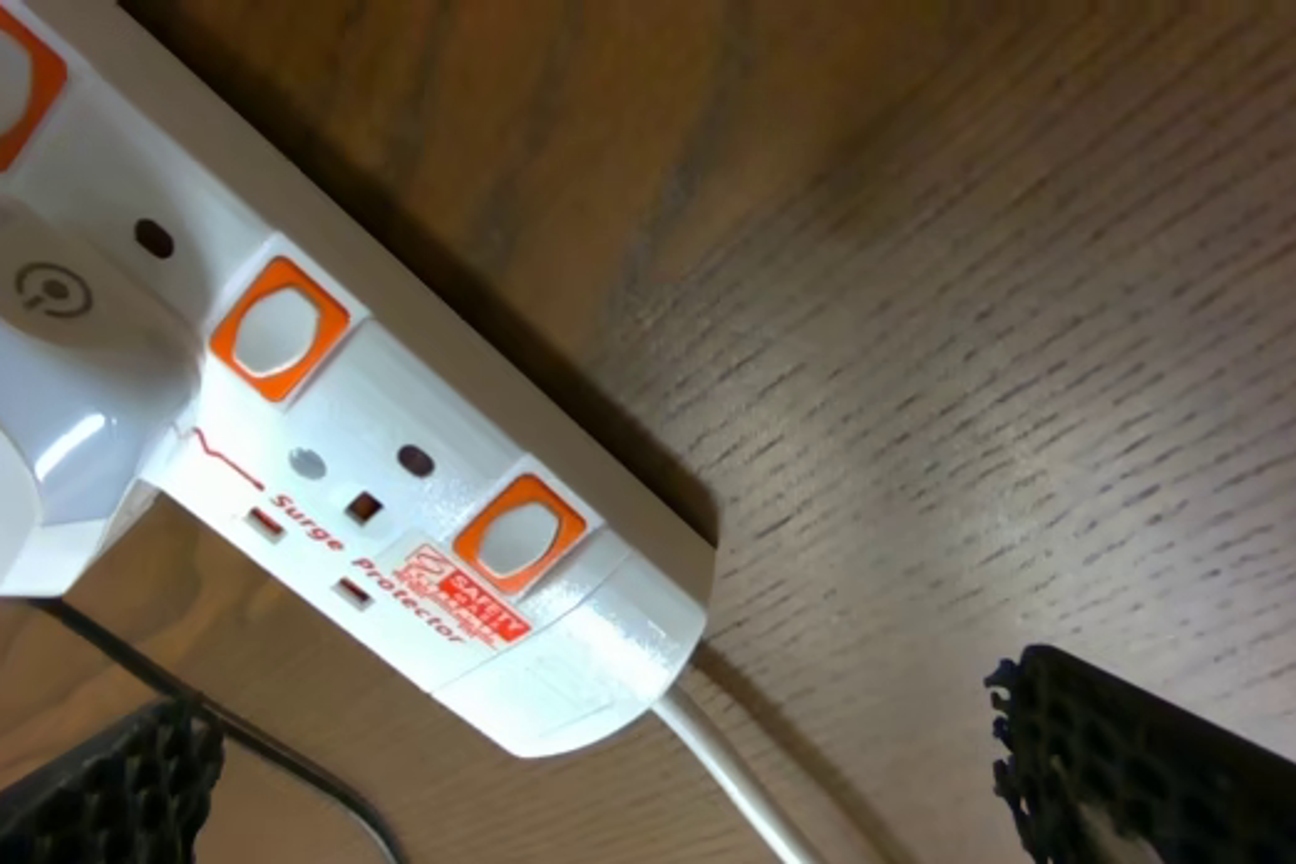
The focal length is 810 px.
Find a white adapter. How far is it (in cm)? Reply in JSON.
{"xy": [162, 333], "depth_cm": 11.8}
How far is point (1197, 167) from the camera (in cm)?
10.7
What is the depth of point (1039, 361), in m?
0.13
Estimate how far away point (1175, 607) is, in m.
0.14
